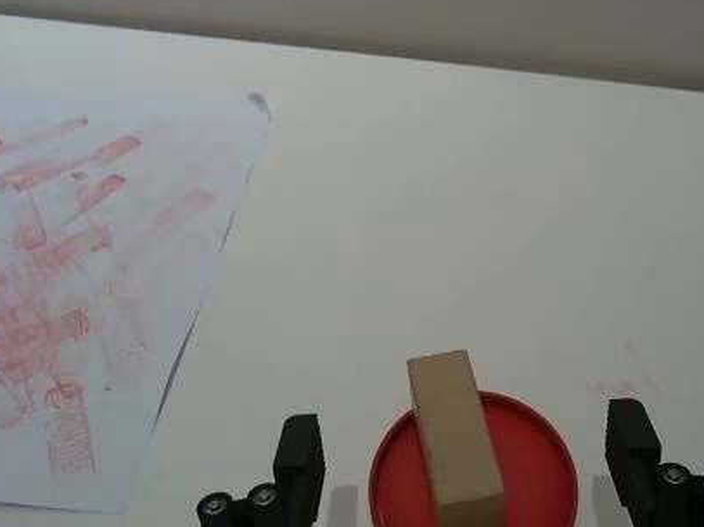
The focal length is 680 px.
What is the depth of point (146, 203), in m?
0.294
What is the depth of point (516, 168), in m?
0.306
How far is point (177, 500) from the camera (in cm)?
22.2
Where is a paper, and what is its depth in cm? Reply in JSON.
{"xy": [52, 272], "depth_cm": 27.4}
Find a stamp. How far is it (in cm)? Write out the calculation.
Position in the image: (457, 443)
Endpoints: (424, 453), (490, 440)
Span in the image = sqrt((490 - 424)^2 + (453 - 440)^2) = 67 px
Physical span: about 1.9 cm
Depth = focal length * physical span / span in the image = 680 * 1.9 / 67 = 19.3 cm
